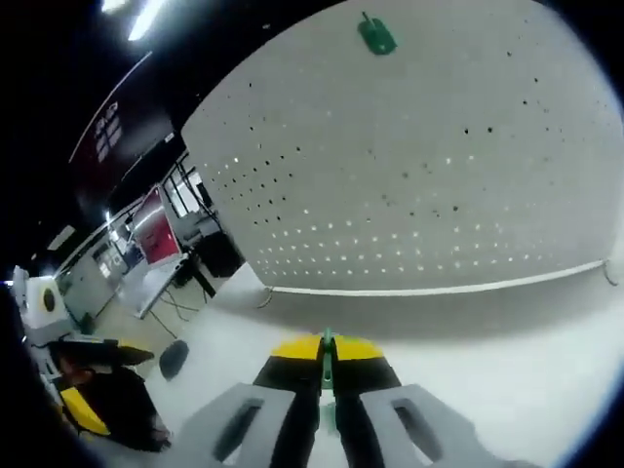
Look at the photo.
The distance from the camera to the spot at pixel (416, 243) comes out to 23 cm.
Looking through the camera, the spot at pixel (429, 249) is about 22 cm away.
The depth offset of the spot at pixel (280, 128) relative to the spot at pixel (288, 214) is -7 cm.
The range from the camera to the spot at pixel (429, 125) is 15 cm.
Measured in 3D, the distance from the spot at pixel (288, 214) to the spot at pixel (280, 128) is 12 cm.
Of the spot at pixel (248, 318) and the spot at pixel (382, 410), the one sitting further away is the spot at pixel (248, 318).
